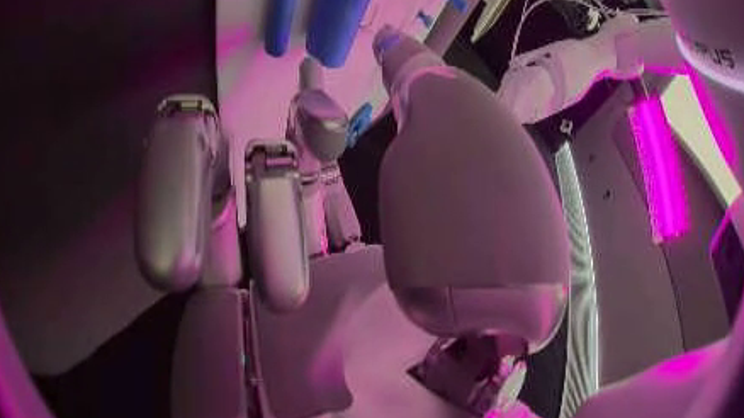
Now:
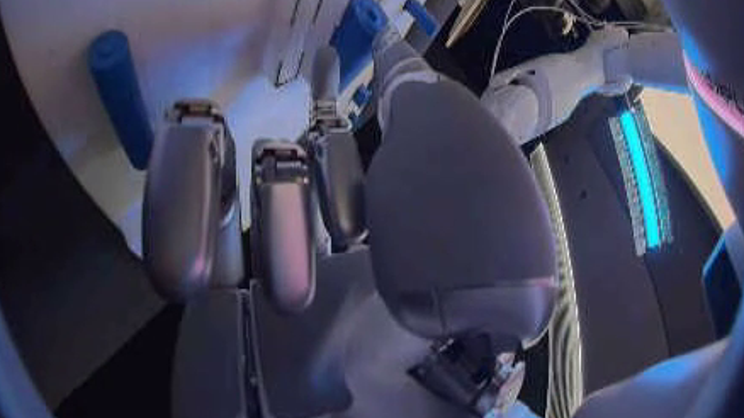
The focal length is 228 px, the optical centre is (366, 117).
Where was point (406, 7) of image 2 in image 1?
out of view
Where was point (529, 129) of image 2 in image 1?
[546, 102]
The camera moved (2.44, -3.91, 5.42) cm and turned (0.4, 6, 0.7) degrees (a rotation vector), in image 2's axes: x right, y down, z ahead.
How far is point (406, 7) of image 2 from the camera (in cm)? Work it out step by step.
In image 1: out of view, so can't triangulate
Depth: about 23.5 cm
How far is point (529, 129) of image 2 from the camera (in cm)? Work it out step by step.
In image 1: (546, 102)
Lens distortion: too large to triangulate
Depth: about 31.7 cm
